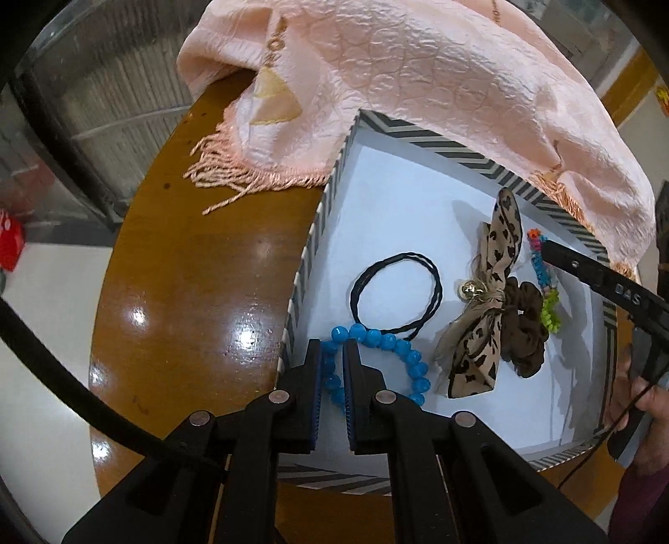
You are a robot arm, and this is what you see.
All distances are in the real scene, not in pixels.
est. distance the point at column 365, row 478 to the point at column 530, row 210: 10.2 inches
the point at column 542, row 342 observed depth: 5.6 inches
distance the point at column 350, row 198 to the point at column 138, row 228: 6.4 inches
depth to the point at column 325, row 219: 5.9 inches
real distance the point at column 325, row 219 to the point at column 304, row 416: 4.4 inches
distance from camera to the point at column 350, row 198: 6.7 inches
